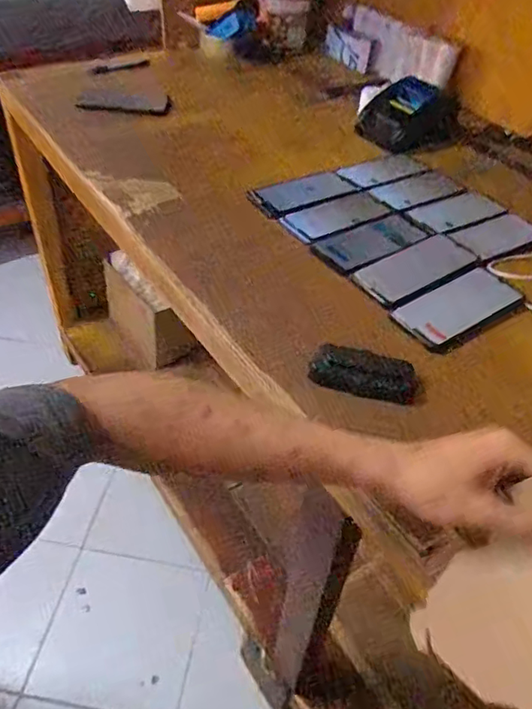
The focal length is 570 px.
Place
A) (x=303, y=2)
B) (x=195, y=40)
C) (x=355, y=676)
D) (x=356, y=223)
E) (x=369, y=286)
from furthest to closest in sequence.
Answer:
1. (x=195, y=40)
2. (x=303, y=2)
3. (x=355, y=676)
4. (x=356, y=223)
5. (x=369, y=286)

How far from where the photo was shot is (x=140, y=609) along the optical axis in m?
1.172

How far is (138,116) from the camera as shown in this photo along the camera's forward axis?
106.8cm

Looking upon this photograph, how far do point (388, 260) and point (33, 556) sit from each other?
1.057m

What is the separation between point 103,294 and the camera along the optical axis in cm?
138.7

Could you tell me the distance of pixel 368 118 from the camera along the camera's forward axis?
1.063 meters

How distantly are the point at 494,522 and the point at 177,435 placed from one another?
23.4 cm

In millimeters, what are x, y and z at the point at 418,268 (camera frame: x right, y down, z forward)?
(202, -113, 746)

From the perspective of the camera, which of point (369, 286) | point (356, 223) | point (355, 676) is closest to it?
point (369, 286)

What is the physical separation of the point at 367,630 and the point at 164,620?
0.425 metres

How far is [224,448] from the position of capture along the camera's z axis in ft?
1.394

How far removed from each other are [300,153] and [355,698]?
1065 millimetres

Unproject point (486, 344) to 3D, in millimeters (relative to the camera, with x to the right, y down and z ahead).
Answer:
(254, -12, 651)

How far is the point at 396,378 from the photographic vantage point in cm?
58.7

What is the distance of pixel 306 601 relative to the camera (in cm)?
103.5

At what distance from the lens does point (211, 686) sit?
1031 mm

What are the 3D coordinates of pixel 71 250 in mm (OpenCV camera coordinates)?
(-427, -229, 1244)

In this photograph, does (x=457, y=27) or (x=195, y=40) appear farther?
(x=195, y=40)

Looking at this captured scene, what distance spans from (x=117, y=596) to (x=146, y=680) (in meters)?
0.186

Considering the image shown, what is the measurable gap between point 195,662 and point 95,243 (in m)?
0.898

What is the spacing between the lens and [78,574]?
4.085 ft

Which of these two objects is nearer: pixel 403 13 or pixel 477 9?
pixel 477 9
